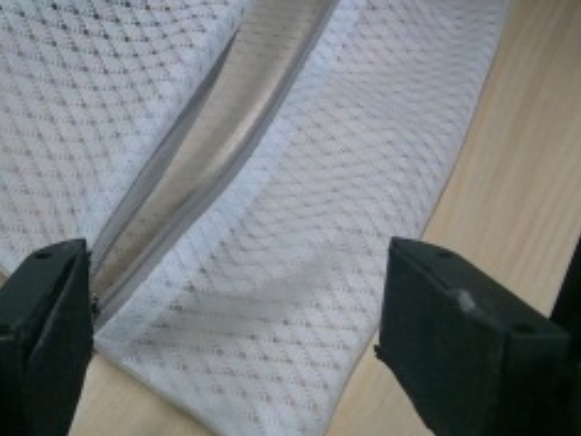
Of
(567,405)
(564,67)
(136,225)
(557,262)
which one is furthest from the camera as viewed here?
(564,67)

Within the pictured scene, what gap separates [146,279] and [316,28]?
0.134 meters

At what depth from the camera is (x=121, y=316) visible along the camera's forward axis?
156 millimetres

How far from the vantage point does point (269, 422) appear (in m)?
0.157

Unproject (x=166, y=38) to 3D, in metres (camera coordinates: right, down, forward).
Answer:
(-0.048, -0.069, 0.201)

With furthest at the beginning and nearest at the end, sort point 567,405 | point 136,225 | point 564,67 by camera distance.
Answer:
1. point 564,67
2. point 136,225
3. point 567,405

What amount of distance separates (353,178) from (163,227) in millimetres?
72

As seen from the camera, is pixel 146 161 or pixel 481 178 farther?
pixel 481 178

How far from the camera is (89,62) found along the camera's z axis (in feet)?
0.627

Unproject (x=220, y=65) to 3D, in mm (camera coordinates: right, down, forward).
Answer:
(-28, -60, 212)

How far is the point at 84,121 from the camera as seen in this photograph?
0.185 m

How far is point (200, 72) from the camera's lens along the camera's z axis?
0.671 feet

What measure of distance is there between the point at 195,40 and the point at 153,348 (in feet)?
0.388

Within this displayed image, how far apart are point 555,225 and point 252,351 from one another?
4.95 inches

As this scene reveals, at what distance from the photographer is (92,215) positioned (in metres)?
0.173

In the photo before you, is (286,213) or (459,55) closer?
(286,213)

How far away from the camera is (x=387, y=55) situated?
23.2 centimetres

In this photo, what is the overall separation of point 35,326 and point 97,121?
0.132 m

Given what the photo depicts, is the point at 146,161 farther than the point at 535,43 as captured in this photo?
No

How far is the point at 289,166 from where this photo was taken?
198mm

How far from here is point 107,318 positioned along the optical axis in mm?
156

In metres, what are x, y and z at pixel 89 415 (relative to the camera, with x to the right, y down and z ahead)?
(-0.060, 0.059, 0.149)

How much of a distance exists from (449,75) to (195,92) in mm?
104
